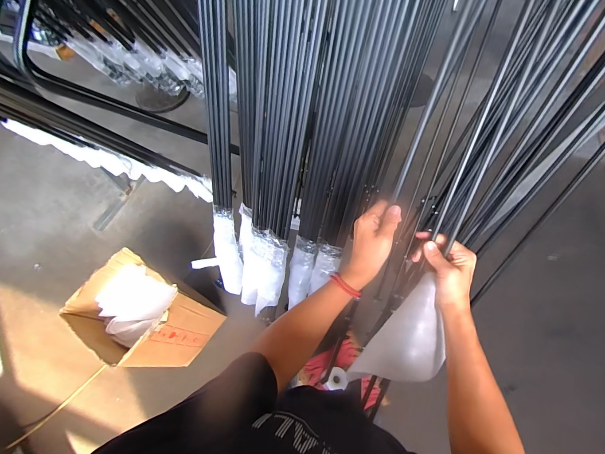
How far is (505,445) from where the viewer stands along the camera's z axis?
1.028 feet

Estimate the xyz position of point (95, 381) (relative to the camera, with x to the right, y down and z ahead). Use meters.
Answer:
(-0.938, 0.697, 1.286)

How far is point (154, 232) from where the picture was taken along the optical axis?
5.342 ft

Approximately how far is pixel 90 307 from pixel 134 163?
0.58 m

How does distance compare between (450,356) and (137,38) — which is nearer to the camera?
(450,356)

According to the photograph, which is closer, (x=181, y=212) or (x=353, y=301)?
(x=353, y=301)

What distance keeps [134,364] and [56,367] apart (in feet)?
2.50

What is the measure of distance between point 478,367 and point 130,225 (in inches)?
73.54

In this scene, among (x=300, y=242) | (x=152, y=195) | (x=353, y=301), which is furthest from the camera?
(x=152, y=195)

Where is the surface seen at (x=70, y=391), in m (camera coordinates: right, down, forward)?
(-1.055, 0.749, 1.292)

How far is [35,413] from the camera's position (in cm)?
125.6

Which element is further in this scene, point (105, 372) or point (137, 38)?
point (105, 372)

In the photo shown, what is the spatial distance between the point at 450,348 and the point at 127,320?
1130 mm

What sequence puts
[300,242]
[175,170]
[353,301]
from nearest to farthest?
[353,301] → [300,242] → [175,170]

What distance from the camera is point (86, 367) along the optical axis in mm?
1317

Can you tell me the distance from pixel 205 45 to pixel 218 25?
38 mm

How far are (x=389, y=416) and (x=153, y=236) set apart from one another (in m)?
1.50

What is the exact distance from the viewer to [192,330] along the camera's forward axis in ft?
3.81

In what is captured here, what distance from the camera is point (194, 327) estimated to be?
1166 millimetres

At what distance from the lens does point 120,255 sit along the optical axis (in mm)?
1031

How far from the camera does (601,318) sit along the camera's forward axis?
52.50 inches

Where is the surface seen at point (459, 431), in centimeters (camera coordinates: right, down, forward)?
(18.8, 24.5, 34.2)

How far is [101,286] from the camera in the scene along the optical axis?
1018mm
